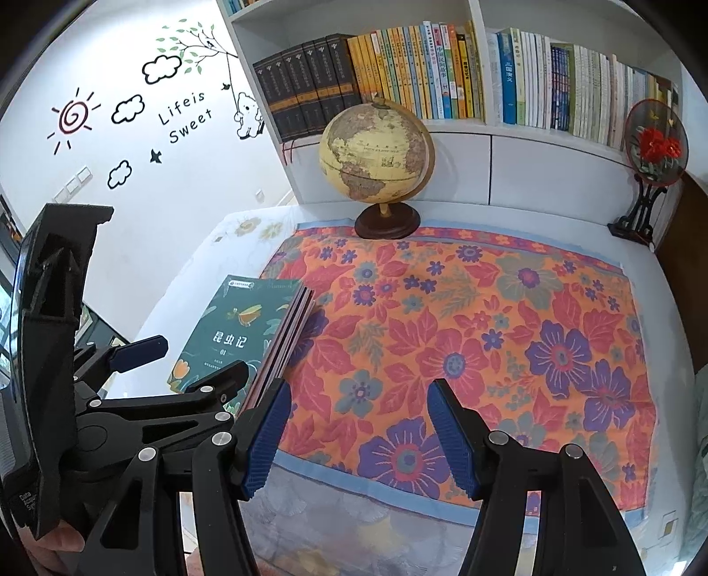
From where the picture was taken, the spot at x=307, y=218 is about 64cm away.
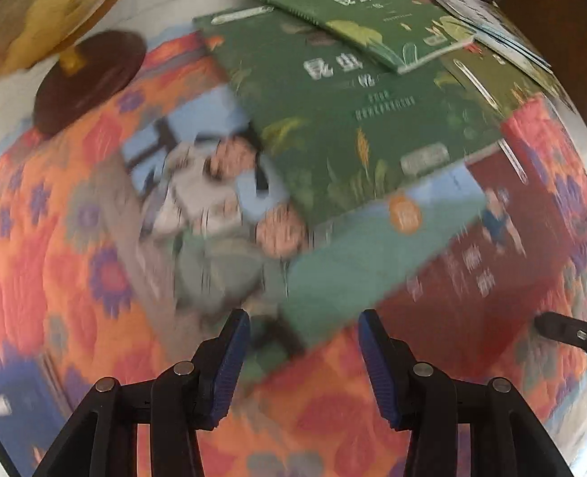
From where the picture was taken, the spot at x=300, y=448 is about 13cm away.
